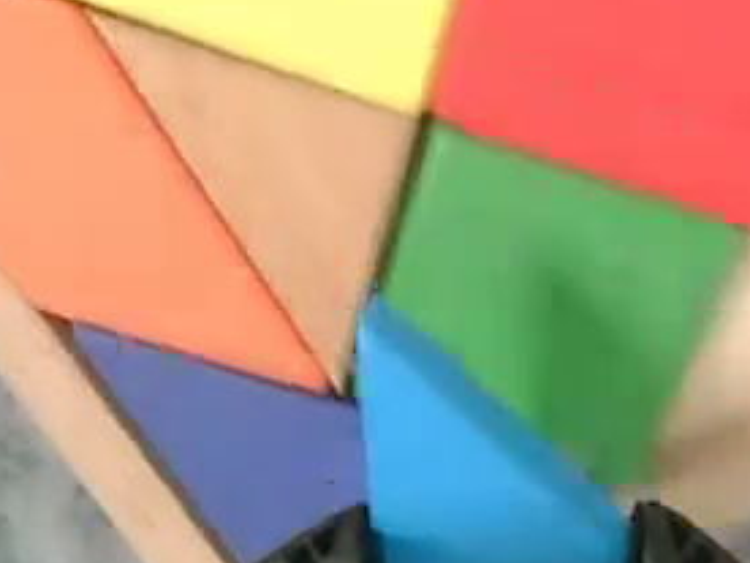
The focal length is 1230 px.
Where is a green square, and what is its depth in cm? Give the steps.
Position in the image: (566, 284)
Opposite edges: (391, 253), (687, 361)
Apparent span = sqrt((687 - 391)**2 + (361 - 253)**2) = 315 px
True span ~ 3.7 cm
Distance from the camera = focal length * true span / apparent span = 1230 * 3.7 / 315 = 14.4 cm
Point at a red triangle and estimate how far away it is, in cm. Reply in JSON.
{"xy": [699, 25], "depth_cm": 12.7}
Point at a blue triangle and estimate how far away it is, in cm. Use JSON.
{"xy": [504, 542], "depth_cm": 12.2}
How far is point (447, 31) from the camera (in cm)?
12.9
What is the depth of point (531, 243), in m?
0.140
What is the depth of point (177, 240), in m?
0.142
